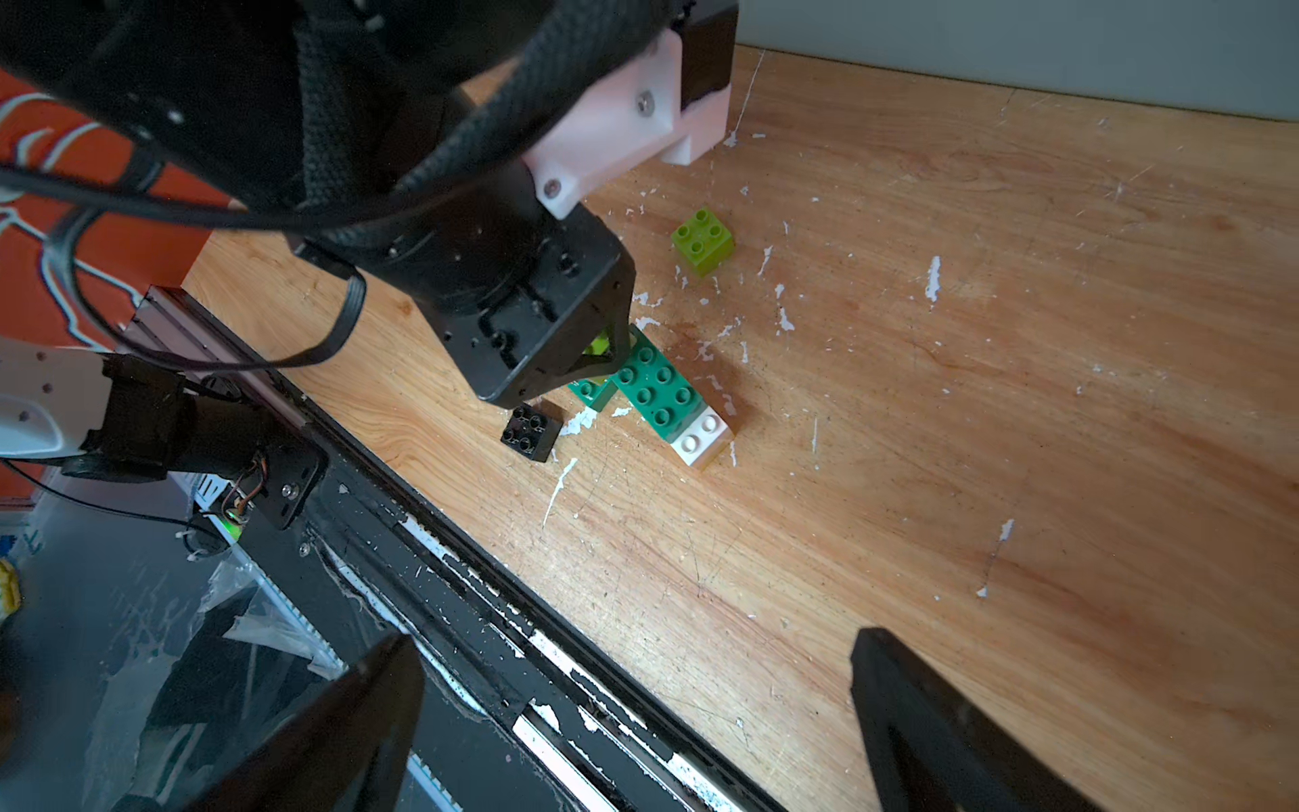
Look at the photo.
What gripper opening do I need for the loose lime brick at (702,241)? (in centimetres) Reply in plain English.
Probably around 3.5cm.
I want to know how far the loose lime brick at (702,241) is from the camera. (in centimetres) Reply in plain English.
The depth is 31.2cm.
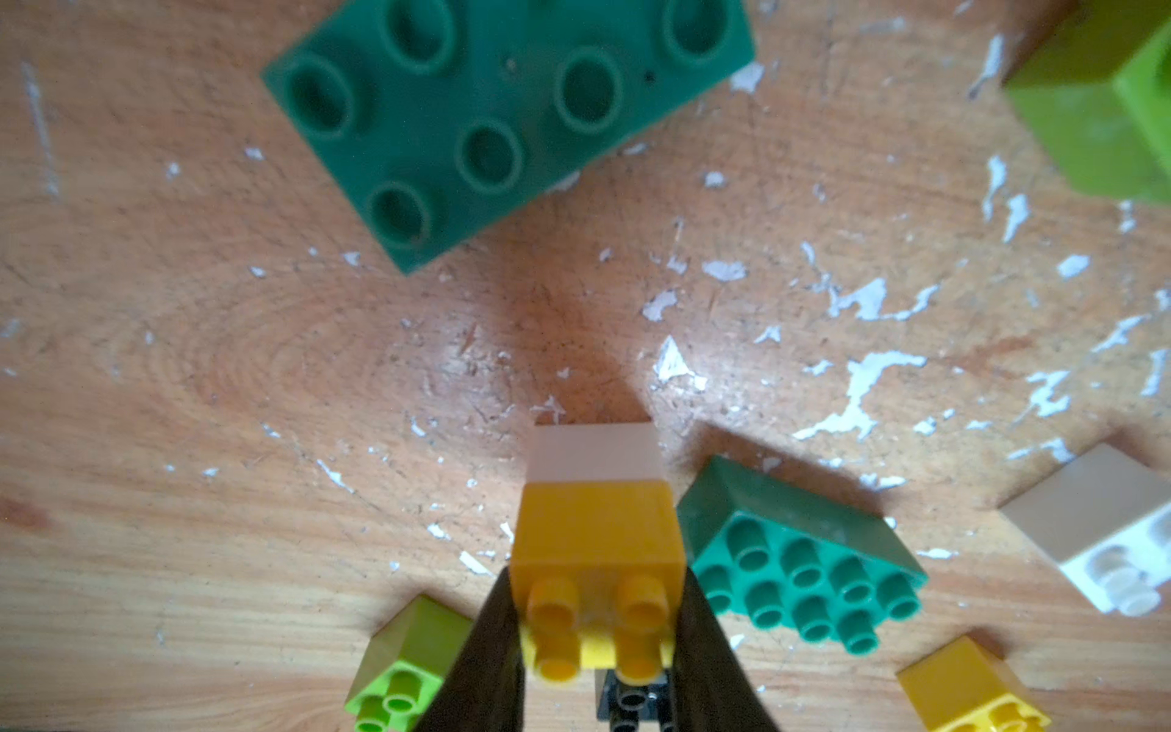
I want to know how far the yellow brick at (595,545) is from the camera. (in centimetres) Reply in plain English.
The depth is 7.7cm.
